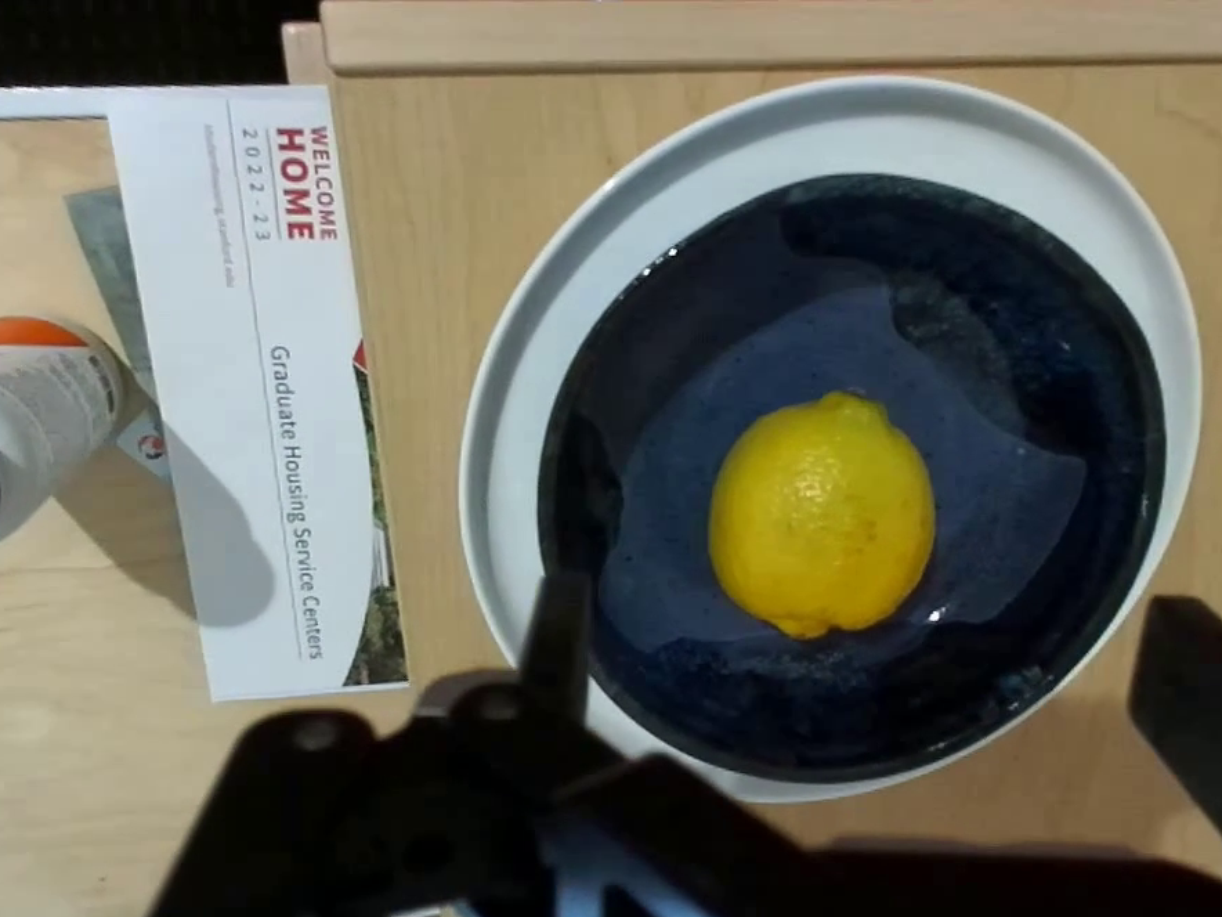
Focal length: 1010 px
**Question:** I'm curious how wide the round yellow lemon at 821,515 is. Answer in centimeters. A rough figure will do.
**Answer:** 7

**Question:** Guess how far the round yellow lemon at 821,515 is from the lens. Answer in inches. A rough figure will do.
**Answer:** 12

